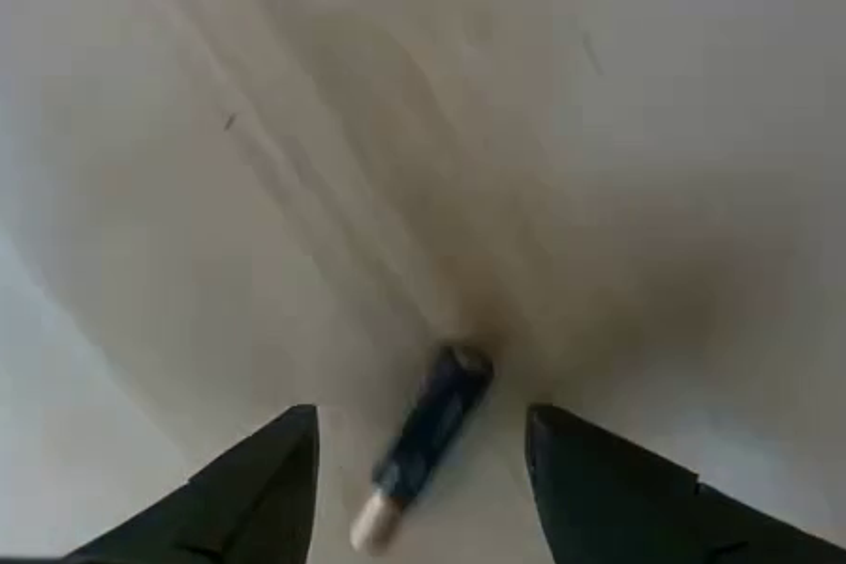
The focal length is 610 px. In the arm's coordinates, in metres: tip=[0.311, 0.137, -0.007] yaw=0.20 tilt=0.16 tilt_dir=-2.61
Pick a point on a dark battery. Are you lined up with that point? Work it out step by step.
Dark battery: at (425, 442)
Going straight down, the gripper lands at: (433, 434)
Error right in the picture ≈ -0.001 m
Error up in the picture ≈ -0.001 m
Picture right, in the arm's axes = (cos(yaw), sin(yaw)) = (cos(0.20), sin(0.20)) = (0.980, 0.199)
Picture up, in the arm's axes = (-sin(yaw), cos(yaw)) = (-0.199, 0.980)
Move = error right × picture right + error up × picture up = -0.001 × (0.980, 0.199) + (-0.001) × (-0.199, 0.980) = (-0.001, -0.001) m
Target = tip + move = (0.311, 0.137) + (-0.001, -0.001) = (0.310, 0.136) m
Length of the move = √((-0.001)² + (-0.001)²) = 0.001 m
Lined up (within 0.02 m)? 0.001 < 0.02, so yes
